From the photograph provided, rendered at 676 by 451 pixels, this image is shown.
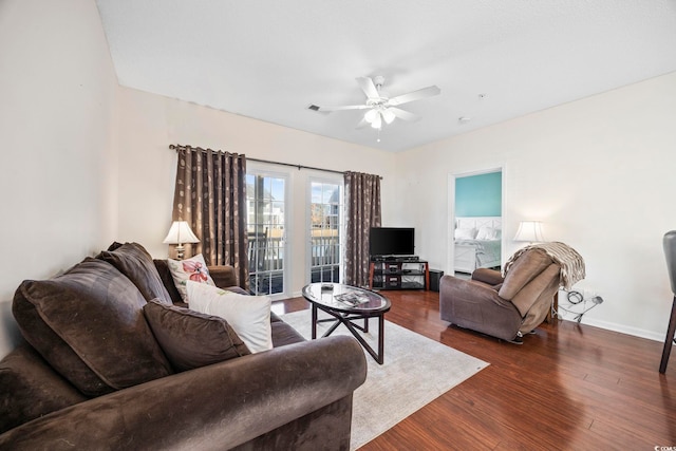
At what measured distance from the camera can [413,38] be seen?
2.12 metres

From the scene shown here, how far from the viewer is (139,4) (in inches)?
72.6

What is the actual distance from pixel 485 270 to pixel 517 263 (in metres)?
0.83

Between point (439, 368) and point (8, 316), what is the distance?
2.45 m

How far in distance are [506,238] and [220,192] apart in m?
4.07

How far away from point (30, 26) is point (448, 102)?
3.48m

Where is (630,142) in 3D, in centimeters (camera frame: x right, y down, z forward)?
(319, -91, 284)

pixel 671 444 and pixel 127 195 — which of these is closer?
pixel 671 444

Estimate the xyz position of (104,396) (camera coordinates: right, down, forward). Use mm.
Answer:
(-640, 468, 711)

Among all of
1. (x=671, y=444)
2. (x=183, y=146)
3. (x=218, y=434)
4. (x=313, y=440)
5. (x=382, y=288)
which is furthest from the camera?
(x=382, y=288)

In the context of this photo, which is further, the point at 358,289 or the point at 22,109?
the point at 358,289

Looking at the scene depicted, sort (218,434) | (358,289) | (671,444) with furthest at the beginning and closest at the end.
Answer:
1. (358,289)
2. (671,444)
3. (218,434)

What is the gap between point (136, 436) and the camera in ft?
2.15

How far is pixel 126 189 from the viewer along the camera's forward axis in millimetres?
3006

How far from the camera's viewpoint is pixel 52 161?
1.13m

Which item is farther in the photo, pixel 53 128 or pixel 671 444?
pixel 671 444

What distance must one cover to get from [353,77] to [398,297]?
10.5 feet

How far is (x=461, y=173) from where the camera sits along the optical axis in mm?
4383

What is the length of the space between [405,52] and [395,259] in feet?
10.8

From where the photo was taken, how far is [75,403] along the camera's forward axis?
72cm

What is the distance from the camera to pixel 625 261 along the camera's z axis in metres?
2.86

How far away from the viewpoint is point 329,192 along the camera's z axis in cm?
468

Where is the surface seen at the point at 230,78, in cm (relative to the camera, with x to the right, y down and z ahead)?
(-114, -156, 277)
